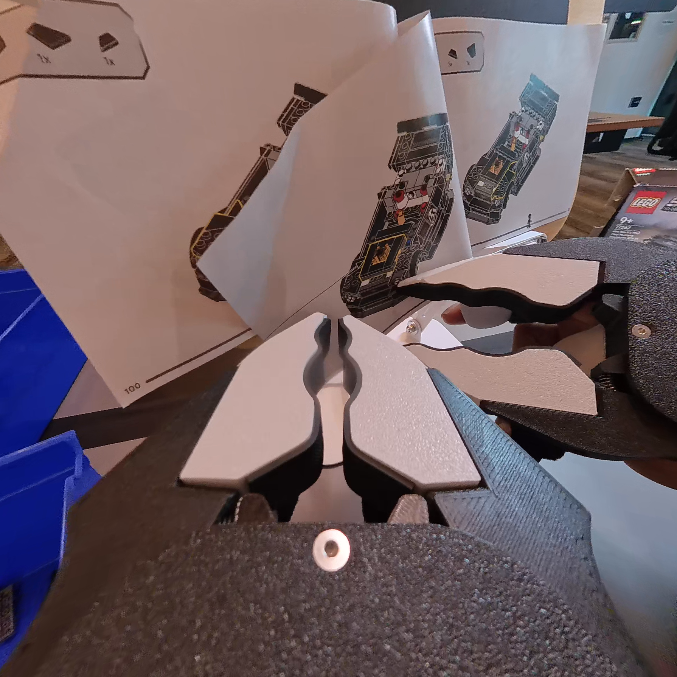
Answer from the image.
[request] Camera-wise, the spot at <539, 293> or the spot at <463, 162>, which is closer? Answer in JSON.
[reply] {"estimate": "spot at <539, 293>"}
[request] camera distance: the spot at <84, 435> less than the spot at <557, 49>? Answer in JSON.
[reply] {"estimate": false}
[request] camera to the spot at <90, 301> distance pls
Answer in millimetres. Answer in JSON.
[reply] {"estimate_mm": 108}
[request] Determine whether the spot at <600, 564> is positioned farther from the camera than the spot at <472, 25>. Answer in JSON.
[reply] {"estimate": true}
